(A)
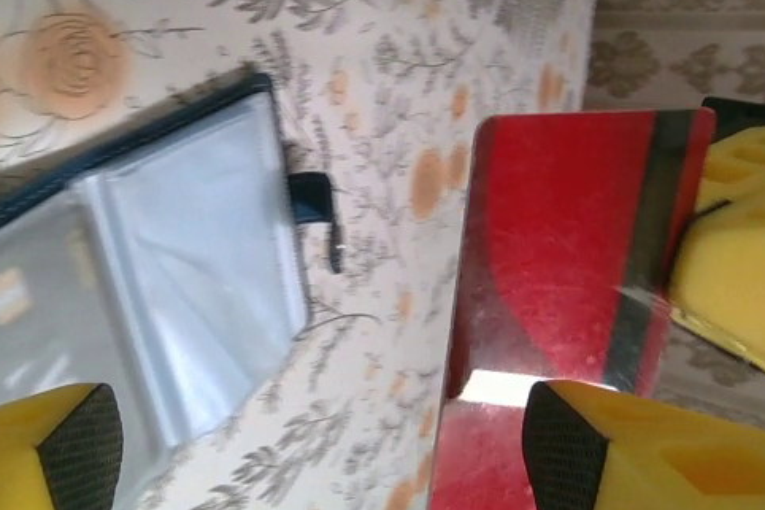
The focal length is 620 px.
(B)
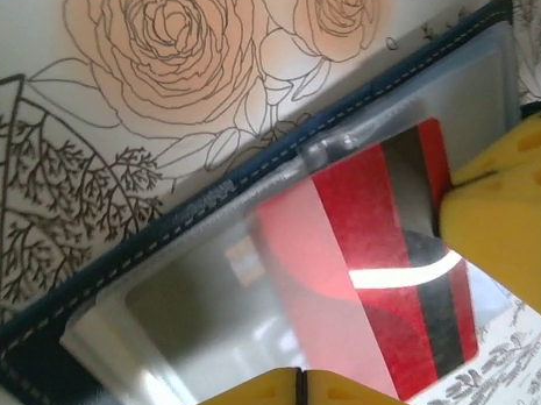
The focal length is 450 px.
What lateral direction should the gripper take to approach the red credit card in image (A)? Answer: right
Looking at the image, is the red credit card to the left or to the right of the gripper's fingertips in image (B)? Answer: right
